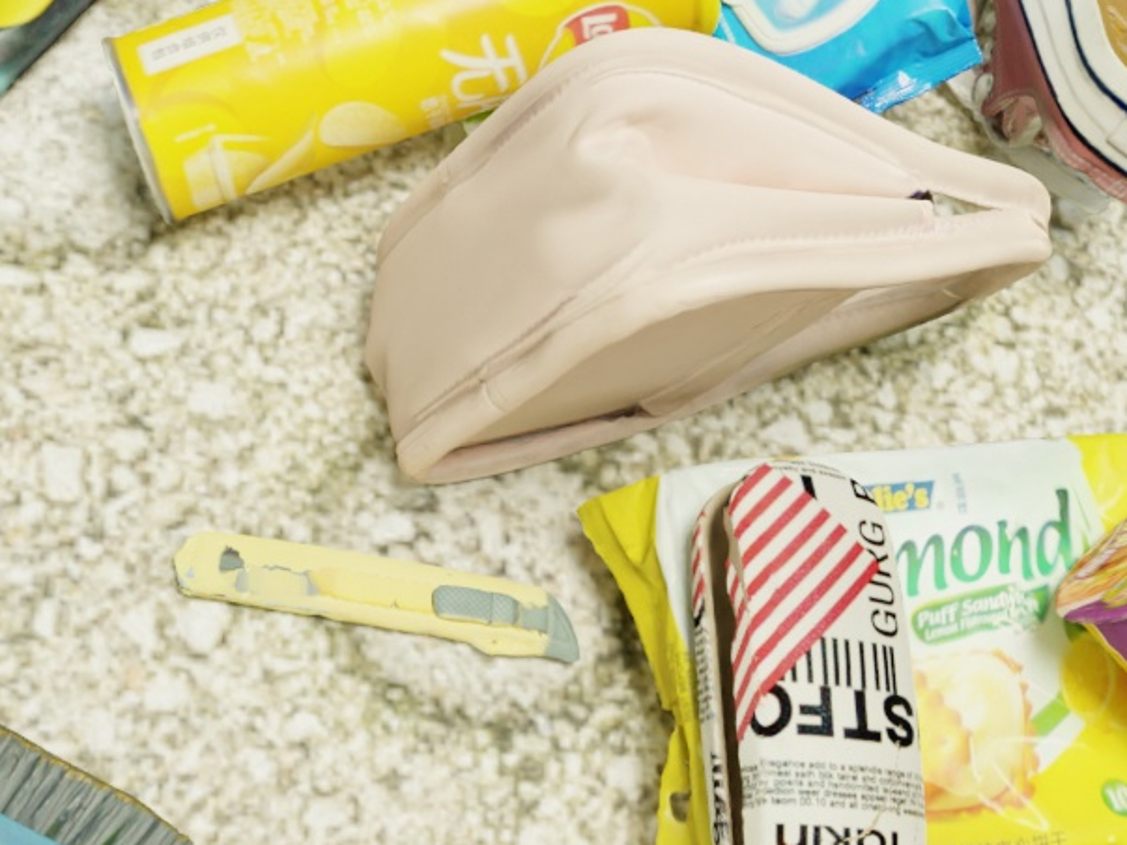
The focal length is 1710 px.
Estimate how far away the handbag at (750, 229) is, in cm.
59.8
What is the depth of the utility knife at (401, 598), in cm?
61.7
